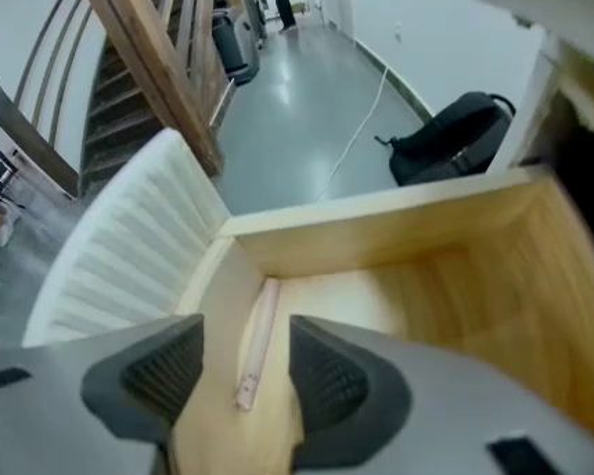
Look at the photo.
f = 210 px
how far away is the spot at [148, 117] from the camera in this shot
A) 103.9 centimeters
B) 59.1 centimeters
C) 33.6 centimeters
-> A
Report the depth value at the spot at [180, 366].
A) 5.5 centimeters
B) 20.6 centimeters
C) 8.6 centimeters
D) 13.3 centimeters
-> C
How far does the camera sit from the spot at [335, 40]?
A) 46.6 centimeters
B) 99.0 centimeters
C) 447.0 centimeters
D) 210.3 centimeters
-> D
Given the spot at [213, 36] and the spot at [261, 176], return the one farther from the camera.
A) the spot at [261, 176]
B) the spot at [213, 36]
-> B
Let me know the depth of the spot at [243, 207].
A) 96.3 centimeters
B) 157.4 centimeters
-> A
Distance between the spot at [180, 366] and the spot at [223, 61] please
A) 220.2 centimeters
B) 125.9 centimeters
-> A
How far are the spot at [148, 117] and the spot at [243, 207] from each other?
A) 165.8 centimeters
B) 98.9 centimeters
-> B
